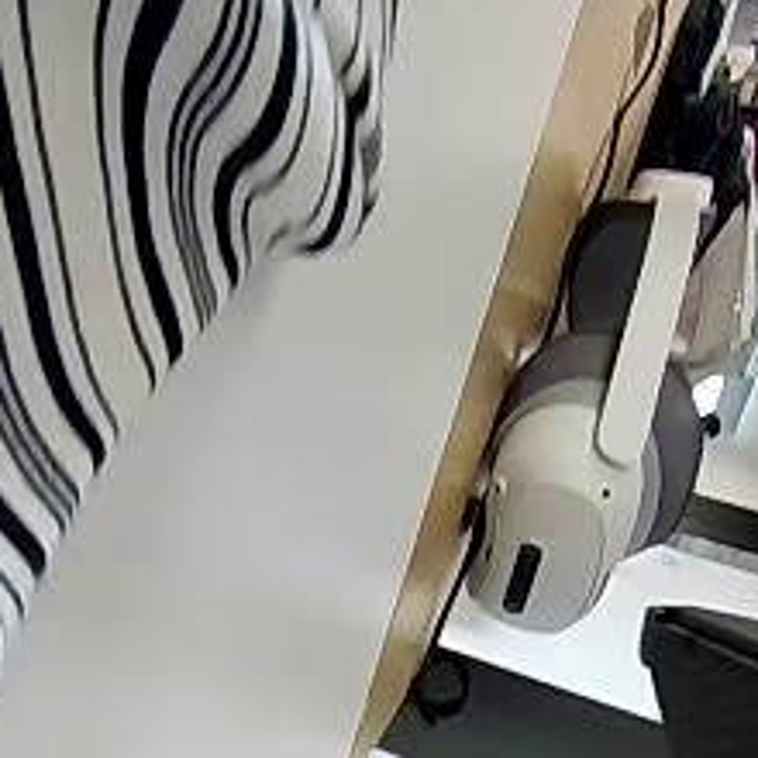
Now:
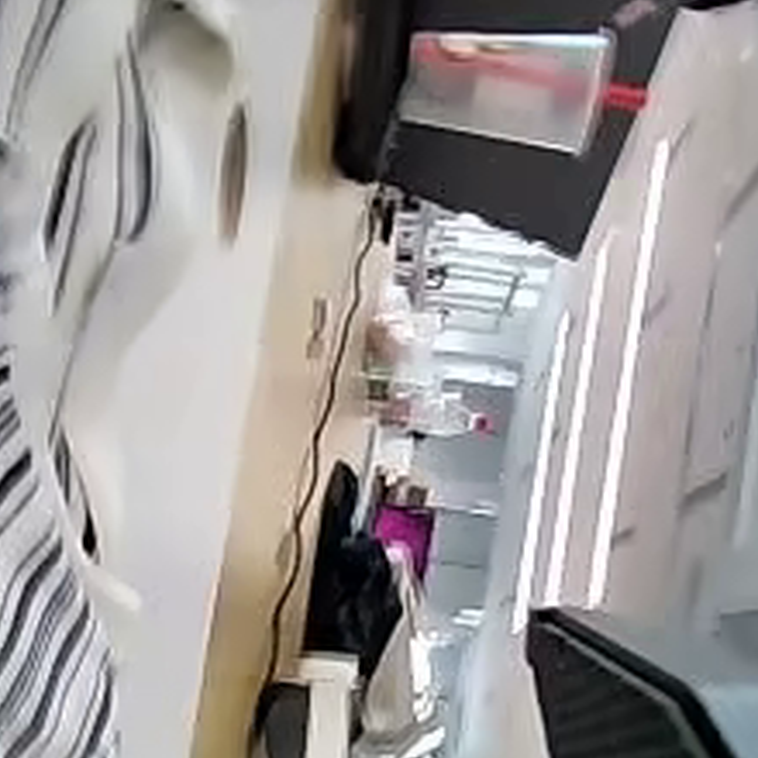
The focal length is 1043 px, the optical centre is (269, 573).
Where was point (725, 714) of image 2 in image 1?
on the gripper
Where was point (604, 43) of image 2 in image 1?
out of view
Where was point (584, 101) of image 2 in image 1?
out of view
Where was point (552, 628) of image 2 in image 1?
on the gripper
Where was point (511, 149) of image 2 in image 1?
out of view
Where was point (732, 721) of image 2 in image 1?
on the gripper
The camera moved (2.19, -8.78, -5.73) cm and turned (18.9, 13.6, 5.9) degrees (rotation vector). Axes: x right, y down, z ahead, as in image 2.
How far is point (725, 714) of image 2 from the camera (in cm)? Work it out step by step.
Match in image 1: it moves with the camera, so can't triangulate
Depth by eye ≈ 7.0 cm
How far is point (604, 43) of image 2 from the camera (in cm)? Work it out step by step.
Match in image 1: out of view, so can't triangulate
Depth by eye ≈ 76.7 cm
